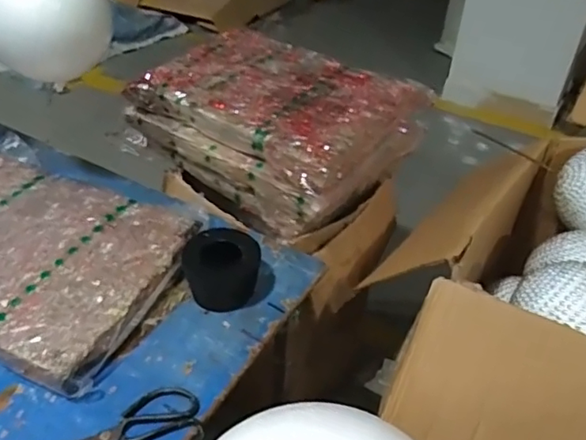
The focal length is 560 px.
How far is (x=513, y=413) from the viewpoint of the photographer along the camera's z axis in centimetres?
83.4

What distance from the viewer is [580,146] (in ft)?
4.179

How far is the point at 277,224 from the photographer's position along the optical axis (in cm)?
107.7

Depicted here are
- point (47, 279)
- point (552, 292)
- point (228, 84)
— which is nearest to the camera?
point (47, 279)

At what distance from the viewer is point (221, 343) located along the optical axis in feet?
2.680

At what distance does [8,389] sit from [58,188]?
1.341 feet

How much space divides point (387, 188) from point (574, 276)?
0.419 metres

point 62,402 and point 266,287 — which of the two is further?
point 266,287

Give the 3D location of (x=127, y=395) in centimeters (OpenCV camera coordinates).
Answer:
(-22.2, 23.5, 74.2)

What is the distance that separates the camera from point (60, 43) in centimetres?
88.4

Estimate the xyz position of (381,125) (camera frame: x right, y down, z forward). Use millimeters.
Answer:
(169, -181, 1094)

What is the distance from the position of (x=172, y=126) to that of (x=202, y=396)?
0.633m

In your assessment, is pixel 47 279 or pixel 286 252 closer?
pixel 47 279

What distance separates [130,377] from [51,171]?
50.8cm

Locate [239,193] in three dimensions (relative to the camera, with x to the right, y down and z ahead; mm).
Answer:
(-108, -52, 1127)

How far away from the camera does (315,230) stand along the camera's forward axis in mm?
1077

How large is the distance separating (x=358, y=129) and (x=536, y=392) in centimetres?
53.1

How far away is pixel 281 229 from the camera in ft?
3.516

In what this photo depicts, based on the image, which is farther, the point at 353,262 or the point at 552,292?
the point at 353,262

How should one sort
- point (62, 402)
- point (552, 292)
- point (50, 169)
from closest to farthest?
point (62, 402), point (552, 292), point (50, 169)

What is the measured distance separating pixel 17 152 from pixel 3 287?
0.420m

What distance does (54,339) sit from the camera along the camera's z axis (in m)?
0.742

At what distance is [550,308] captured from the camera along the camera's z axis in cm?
90.2
